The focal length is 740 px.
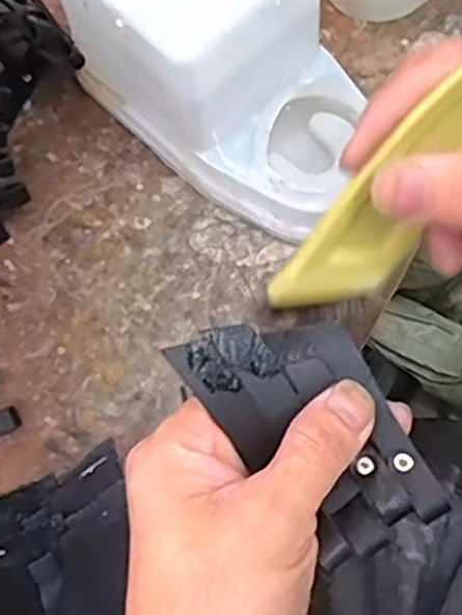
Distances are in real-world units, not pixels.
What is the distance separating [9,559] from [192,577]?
0.176 metres

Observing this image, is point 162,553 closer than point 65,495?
Yes

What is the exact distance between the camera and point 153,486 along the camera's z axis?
23.2 cm

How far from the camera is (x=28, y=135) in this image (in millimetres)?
472

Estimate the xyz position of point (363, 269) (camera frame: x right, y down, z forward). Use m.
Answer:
(0.045, -0.013, 0.251)

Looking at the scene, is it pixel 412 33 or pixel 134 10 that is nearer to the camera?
pixel 134 10

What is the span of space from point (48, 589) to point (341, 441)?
203 mm

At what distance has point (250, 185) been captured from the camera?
0.409 m

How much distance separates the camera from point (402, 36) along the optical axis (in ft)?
1.570

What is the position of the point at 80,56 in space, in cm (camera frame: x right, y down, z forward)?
(-8.8, -14.7, 44.0)

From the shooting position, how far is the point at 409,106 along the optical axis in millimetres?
211

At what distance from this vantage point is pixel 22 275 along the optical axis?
0.441 m

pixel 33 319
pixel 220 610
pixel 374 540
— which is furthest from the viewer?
pixel 33 319

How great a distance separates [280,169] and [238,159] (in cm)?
2.9

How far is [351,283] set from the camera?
253 millimetres

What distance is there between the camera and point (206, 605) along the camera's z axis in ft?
0.689

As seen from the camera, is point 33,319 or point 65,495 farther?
point 33,319

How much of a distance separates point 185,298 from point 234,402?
7.44 inches

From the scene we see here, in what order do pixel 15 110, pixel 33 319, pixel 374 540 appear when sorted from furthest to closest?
pixel 15 110 → pixel 33 319 → pixel 374 540

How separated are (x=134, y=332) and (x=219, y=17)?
0.176 metres

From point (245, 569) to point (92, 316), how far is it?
24.4 cm

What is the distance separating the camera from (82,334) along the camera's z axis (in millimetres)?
428

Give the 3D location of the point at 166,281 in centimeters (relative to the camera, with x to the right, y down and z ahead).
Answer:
(-3.7, -1.5, 43.4)
